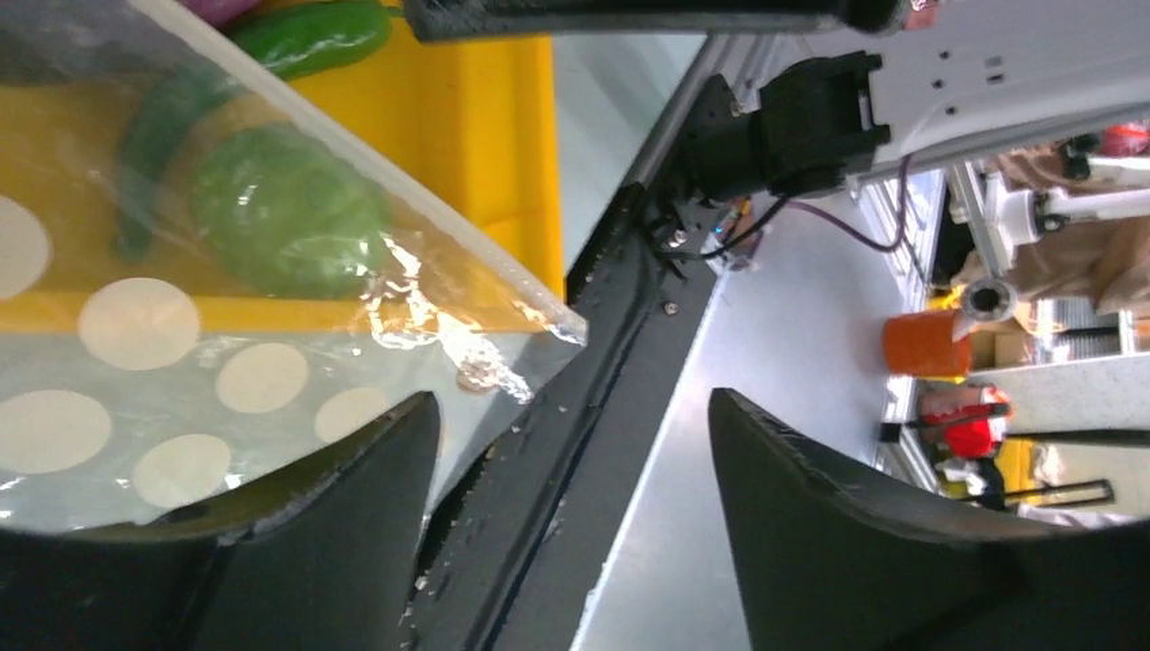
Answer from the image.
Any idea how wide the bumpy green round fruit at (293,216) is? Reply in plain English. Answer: About 2.8 inches.
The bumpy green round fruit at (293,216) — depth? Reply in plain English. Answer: Roughly 8.0 inches.
